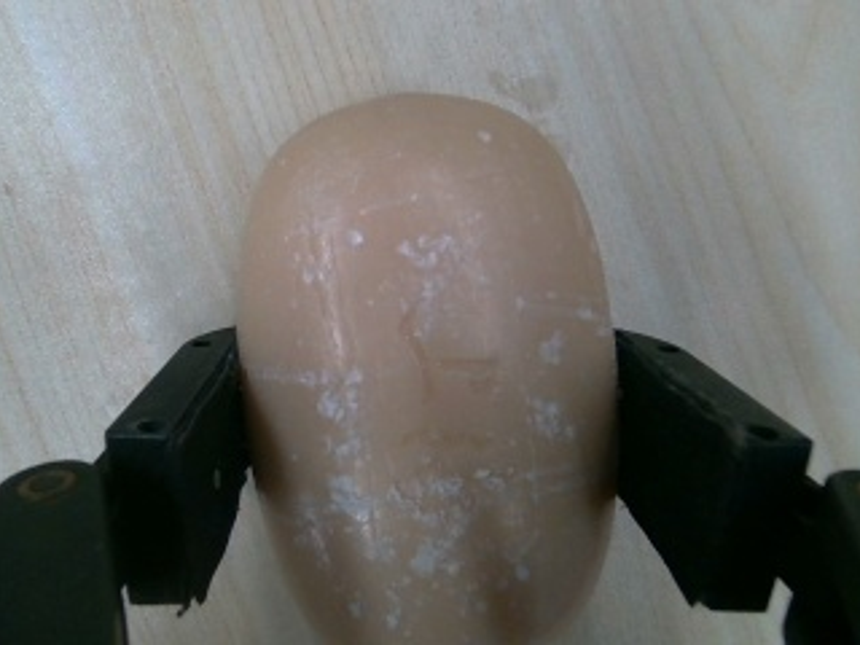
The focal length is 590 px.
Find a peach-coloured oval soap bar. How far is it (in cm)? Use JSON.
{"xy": [425, 334], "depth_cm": 6.9}
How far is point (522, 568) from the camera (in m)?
0.072
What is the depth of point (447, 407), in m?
0.069
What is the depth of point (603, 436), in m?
0.078
